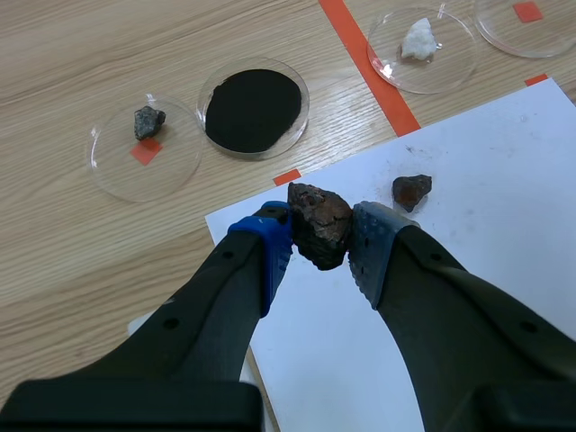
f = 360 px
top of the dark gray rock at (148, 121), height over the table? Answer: approx. 0.7 inches
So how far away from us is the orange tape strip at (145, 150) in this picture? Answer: approx. 10.9 inches
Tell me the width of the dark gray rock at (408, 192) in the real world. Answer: approx. 1.0 inches
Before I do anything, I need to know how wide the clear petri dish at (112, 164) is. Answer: approx. 3.6 inches
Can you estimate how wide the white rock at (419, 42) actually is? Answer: approx. 1.0 inches
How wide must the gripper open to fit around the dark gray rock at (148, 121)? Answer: approx. 0.8 inches
